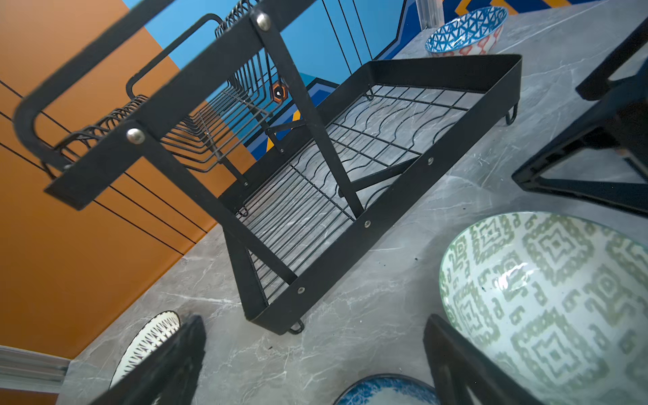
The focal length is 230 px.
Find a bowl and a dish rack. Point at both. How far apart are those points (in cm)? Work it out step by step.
Bowl: at (462, 30), depth: about 42.3 cm
Dish rack: at (302, 213), depth: about 39.3 cm
Offset in the image plane: about 43.5 cm
Depth offset = 42.3 - 39.3 = 3.0 cm
Straight-line distance = sqrt(offset in the image plane^2 + depth offset^2) = sqrt(43.5^2 + 3.0^2) = 43.6 cm
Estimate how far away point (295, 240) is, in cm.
36.5
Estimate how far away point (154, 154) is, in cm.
13.4
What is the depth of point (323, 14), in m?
0.506
